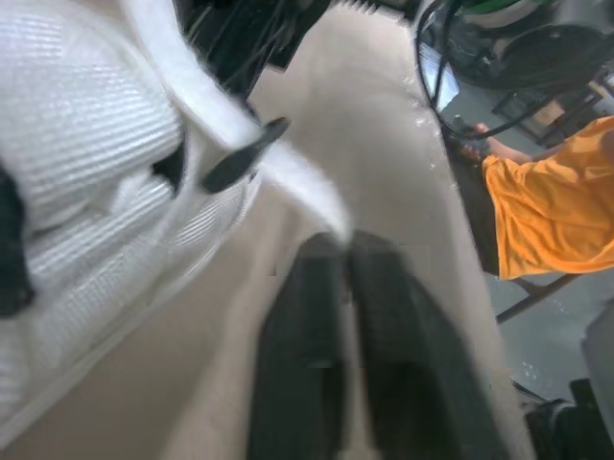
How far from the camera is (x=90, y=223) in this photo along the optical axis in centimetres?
6.0

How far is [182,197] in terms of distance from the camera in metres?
0.072

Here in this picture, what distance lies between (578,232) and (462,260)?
0.892 m

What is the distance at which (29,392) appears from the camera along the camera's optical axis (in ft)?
0.255

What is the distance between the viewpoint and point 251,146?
7.3cm

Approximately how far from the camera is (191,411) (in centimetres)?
9.9

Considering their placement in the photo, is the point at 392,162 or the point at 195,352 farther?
the point at 392,162

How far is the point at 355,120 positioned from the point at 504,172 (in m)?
0.867

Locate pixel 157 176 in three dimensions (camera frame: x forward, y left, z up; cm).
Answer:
(6.7, 2.7, 0.9)

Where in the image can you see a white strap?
(288, 173)

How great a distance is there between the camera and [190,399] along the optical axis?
3.97 inches

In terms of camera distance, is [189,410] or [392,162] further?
[392,162]

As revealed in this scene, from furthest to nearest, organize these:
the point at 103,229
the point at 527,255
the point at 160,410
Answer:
the point at 527,255
the point at 160,410
the point at 103,229

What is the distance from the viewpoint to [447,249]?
21.4 centimetres

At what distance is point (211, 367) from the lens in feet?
0.356

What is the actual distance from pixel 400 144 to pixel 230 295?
187 millimetres

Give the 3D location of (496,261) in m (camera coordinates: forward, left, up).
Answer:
(0.952, -0.479, -0.087)

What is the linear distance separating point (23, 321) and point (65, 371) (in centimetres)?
3.1
